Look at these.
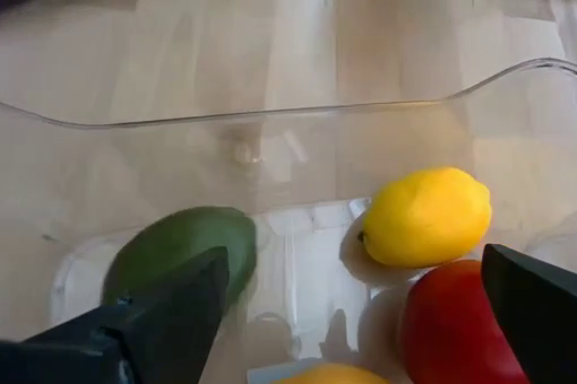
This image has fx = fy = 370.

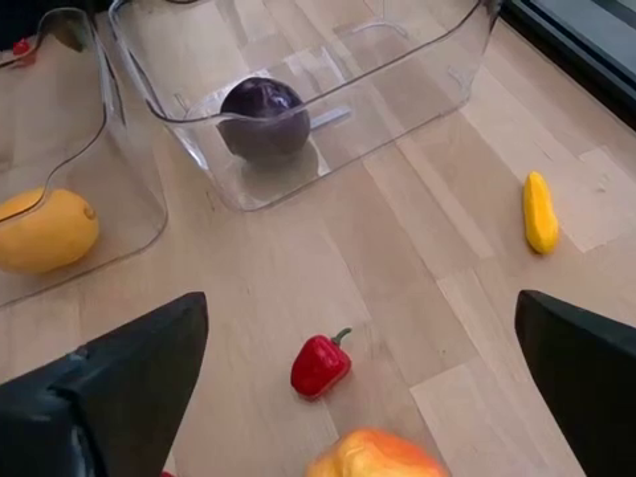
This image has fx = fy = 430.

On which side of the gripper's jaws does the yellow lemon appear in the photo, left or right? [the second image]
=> left
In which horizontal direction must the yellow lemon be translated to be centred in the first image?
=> left
